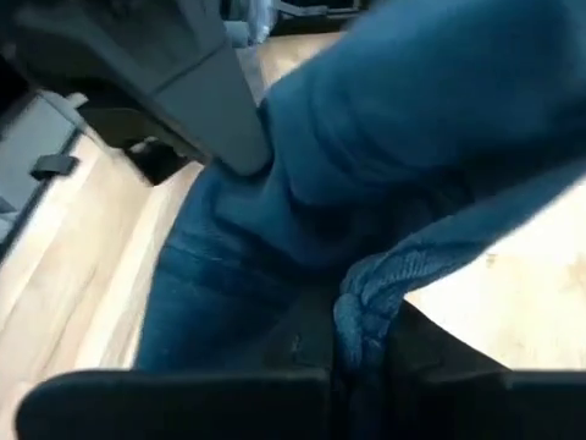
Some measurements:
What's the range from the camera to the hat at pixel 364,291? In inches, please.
About 3.1 in
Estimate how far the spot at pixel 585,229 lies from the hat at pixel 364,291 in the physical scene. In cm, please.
About 32.0 cm
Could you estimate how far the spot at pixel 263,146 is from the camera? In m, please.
About 0.112 m
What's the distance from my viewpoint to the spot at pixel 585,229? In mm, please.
About 309 mm
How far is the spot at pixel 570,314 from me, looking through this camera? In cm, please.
About 27.7 cm
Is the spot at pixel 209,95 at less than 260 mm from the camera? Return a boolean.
True
